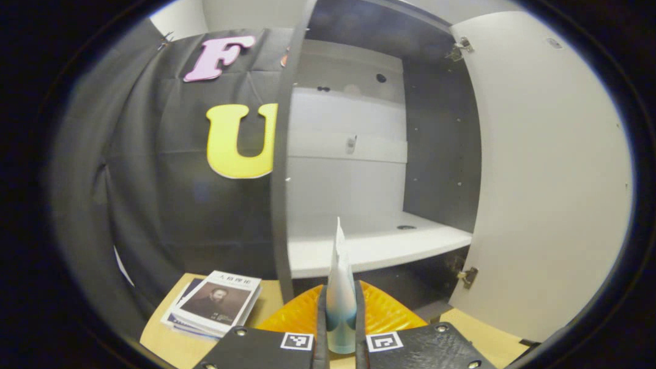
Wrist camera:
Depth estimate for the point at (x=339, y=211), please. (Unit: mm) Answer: 538 mm
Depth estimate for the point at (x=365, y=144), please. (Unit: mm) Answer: 538 mm
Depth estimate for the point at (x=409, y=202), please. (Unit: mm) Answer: 557 mm
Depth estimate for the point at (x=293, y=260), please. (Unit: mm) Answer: 226 mm
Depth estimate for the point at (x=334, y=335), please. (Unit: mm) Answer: 79 mm
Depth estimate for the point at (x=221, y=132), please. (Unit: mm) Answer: 615 mm
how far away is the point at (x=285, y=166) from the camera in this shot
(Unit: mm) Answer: 189 mm
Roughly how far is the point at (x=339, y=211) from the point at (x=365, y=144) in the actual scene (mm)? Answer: 227 mm
